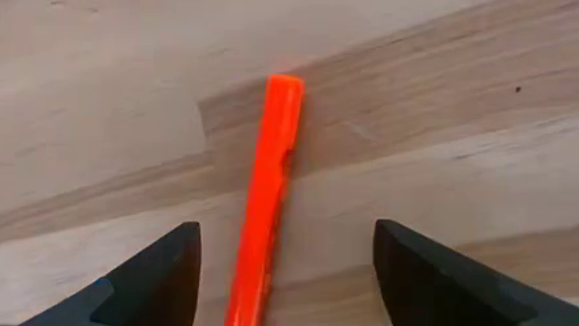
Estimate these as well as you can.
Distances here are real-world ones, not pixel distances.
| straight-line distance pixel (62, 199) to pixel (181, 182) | 3.8 centimeters. |
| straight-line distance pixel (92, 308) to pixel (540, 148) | 10.5 centimeters. |
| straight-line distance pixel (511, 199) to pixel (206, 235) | 7.9 centimeters. |
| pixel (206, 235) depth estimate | 11.6 centimeters. |
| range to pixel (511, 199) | 10.9 centimeters. |
